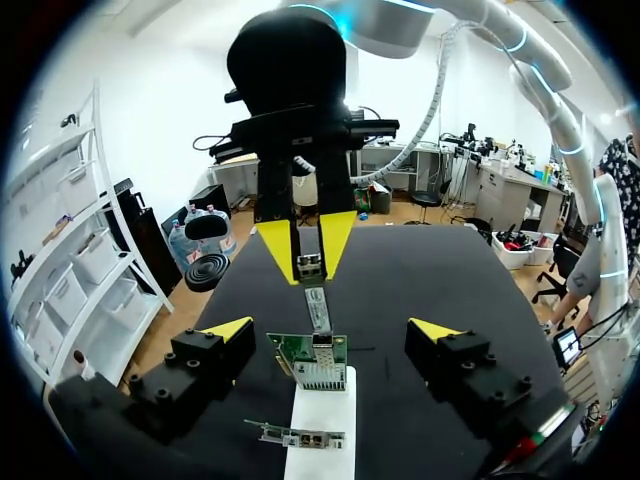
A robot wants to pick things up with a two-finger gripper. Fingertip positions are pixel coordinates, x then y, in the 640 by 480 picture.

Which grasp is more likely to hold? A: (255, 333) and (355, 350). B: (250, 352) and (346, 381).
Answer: A

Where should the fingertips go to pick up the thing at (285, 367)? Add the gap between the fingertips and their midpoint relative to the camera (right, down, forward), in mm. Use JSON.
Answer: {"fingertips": [[259, 331], [352, 346]], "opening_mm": 77, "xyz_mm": [-20, 75, 151]}

